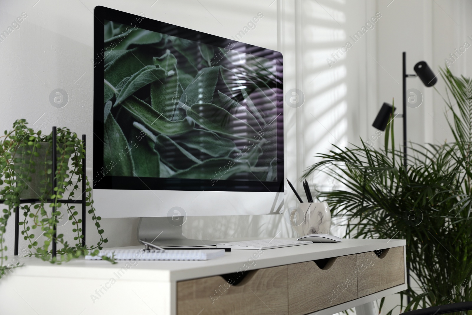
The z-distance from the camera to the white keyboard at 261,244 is 4.8 ft.
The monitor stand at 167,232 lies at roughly 5.1 ft from the camera.
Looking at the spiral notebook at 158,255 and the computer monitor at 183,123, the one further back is the computer monitor.
